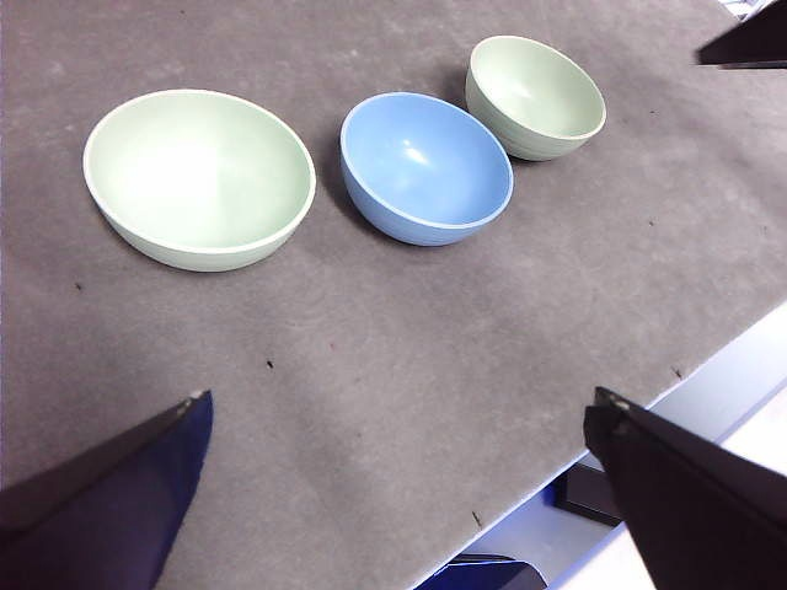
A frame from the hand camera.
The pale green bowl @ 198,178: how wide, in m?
around 0.135 metres

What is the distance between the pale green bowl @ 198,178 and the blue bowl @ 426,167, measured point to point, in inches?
around 7.2 inches

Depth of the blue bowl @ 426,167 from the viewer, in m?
around 0.477 metres

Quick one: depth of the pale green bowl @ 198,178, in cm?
around 40.4 centimetres

